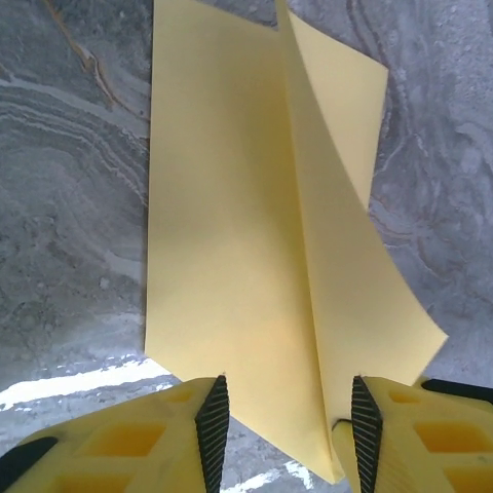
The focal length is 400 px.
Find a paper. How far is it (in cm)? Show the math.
Location: (277, 292)
Edge pixels: (292, 457), (301, 21)
Apparent span = √((301 − 292)² + (457 − 21)²) = 436 px
Physical span ≈ 17.1 cm
Distance from the camera = focal length × physical span / apparent span = 400 × 17.1 / 436 = 15.7 cm
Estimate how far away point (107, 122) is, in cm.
9.9
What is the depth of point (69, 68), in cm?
9.1
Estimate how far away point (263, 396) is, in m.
0.154
